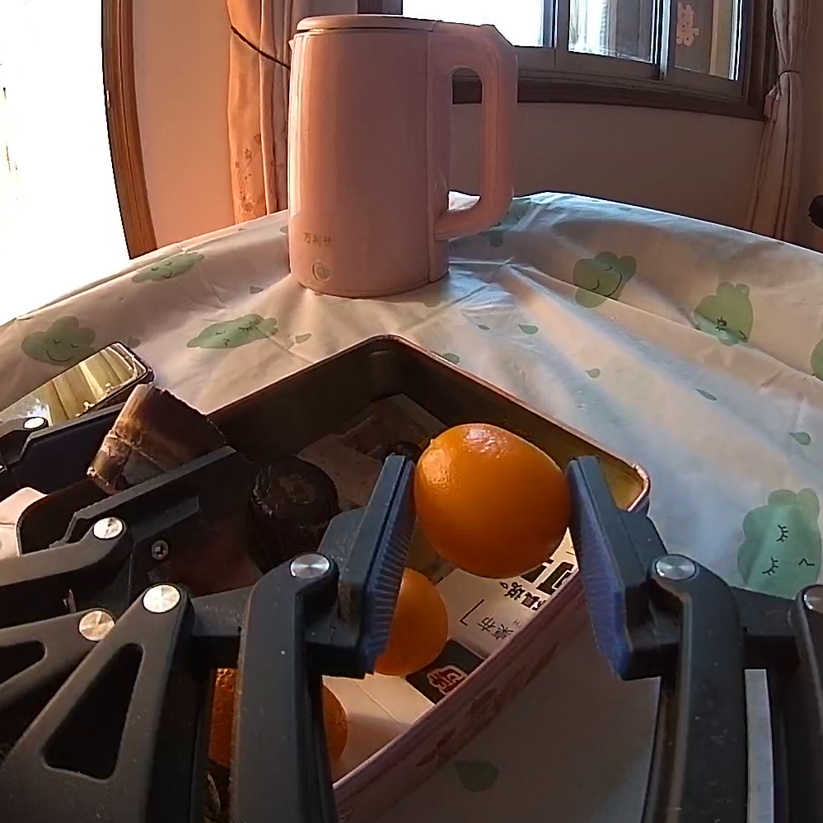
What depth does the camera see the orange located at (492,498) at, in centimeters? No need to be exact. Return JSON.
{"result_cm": 10}

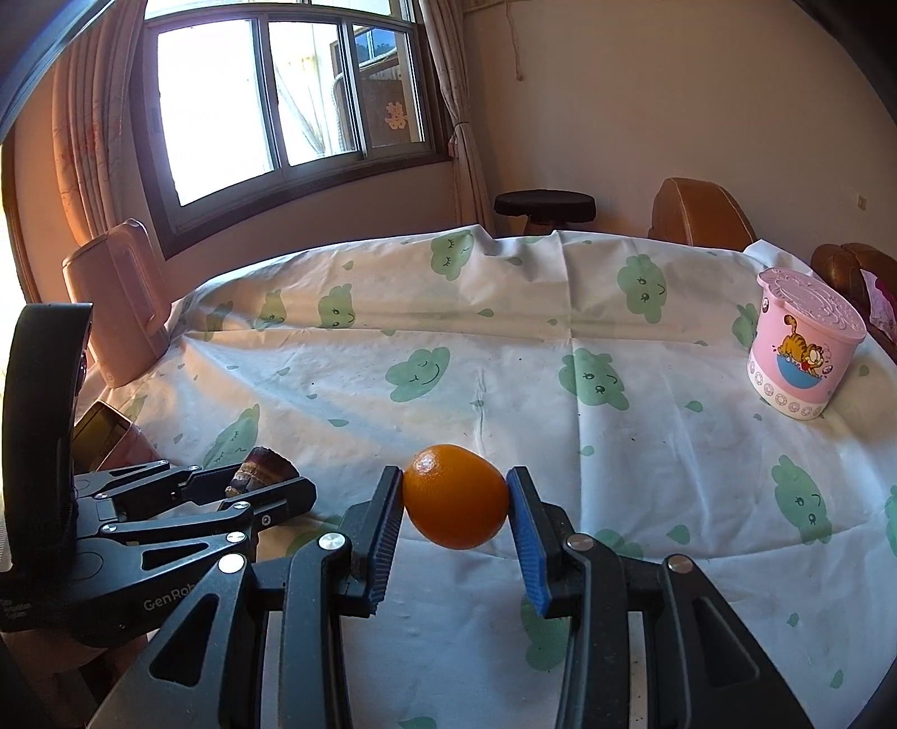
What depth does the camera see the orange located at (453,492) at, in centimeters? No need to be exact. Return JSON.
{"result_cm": 10}

